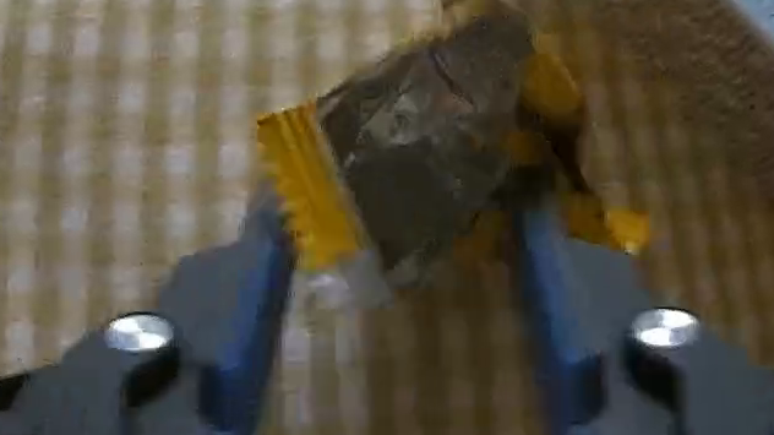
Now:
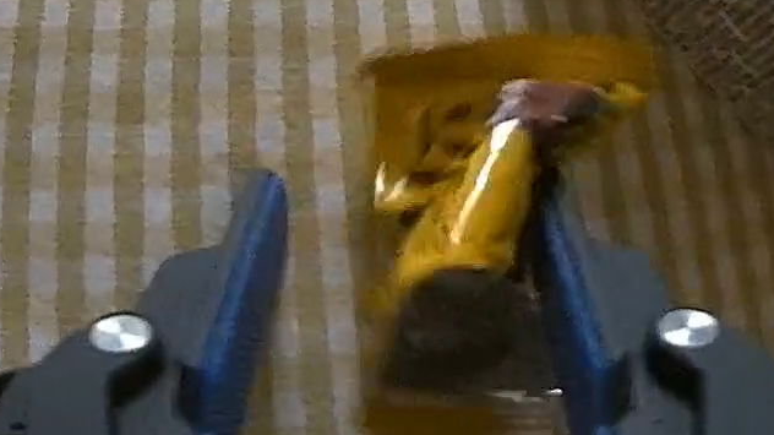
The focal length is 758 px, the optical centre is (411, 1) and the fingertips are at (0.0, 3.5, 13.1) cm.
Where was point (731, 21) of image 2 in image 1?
[715, 58]
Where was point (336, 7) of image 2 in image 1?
[347, 42]
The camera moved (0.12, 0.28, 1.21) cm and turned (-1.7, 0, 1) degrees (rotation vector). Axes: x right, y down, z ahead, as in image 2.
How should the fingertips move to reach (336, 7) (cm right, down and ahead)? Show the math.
Match in image 1: (347, 42)
Lens distortion: too large to triangulate
Depth by eye: about 14.6 cm
Right of the camera = (x - centre x) * depth / focal length = (336 - 411) * 14.6 / 758 = -1.4 cm
Down from the camera = (y - centre y) * depth / focal length = (7 - 1) * 14.6 / 758 = 0.1 cm
From the fingertips = (right, down, depth) - fingertips = (-1.4, 0.1, 14.6) - (0.0, 3.5, 13.1) = (-1.4, -3.4, 1.5) cm
Is that point where the fingertips would close? no
